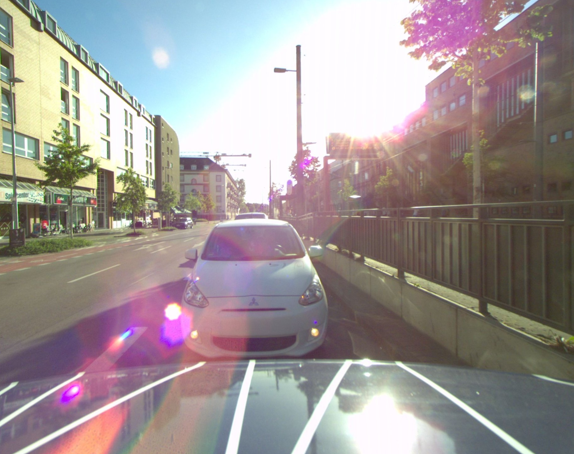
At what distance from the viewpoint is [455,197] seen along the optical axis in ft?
135

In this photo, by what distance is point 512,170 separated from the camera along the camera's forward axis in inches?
1289

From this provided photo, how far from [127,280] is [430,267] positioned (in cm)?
727

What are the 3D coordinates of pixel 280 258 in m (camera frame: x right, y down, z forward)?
(-0.14, 0.51, 4.80)

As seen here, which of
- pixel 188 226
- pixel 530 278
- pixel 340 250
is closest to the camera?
pixel 530 278

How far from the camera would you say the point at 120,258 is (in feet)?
37.2

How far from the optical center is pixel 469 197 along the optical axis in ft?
127

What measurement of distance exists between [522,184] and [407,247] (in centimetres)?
3560

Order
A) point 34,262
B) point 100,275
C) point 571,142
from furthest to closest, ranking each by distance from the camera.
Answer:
point 571,142, point 34,262, point 100,275

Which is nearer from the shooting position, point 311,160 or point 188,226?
point 311,160

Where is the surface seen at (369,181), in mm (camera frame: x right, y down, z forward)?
(18716, -10723, 69468)

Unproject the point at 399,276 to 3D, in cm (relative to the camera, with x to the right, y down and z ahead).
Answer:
(149, 67, 413)

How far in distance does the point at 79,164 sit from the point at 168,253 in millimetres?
9847

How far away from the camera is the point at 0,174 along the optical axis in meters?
17.1

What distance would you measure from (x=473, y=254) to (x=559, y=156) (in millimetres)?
34215

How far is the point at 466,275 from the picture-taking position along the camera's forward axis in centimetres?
289

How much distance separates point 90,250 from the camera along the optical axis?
48.7 feet

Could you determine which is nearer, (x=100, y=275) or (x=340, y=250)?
(x=340, y=250)

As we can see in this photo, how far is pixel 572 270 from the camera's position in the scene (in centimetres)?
198

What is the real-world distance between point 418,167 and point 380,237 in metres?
48.4

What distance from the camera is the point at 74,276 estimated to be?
7954 millimetres

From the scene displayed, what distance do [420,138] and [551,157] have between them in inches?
851

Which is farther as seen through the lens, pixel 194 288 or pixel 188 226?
pixel 188 226
